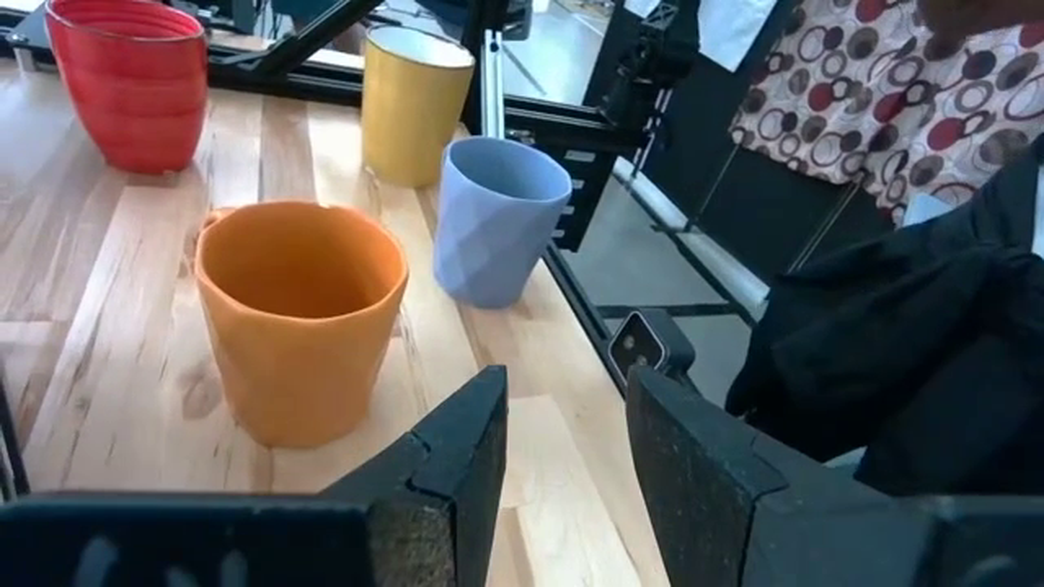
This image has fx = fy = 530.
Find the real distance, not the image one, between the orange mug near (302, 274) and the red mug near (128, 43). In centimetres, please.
Just about 21.7 centimetres.
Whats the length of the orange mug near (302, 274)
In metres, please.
around 0.121 metres
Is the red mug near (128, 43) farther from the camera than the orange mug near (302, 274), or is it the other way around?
The red mug.
